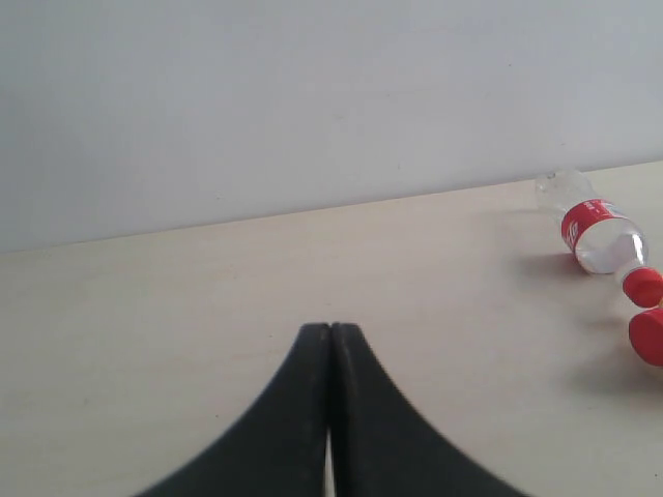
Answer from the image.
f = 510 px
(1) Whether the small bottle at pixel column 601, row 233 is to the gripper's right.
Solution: Yes
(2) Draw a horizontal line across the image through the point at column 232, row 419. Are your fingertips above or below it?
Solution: Above
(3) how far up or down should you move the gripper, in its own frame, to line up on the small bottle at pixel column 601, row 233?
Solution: Down: 4.1 in
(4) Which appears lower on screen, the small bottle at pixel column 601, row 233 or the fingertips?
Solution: The fingertips
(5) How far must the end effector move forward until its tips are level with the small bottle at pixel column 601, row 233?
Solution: 13.7 in
